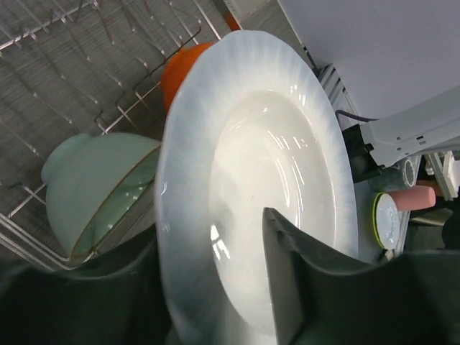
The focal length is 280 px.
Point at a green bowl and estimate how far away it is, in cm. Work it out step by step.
Location: (96, 176)
Edge pixels: (51, 226), (131, 134)
Size in the image = √((131 - 51)² + (226 - 134)²) = 122 px
Physical size ≈ 9.0 cm
Depth = focal length × physical size / size in the image = 280 × 9.0 / 122 = 20.7 cm
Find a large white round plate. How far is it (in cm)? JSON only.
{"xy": [253, 141], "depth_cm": 18.4}
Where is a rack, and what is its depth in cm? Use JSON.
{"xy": [82, 64], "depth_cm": 31.3}
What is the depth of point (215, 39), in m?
0.453
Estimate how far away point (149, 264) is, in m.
0.092
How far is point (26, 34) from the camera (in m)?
0.281
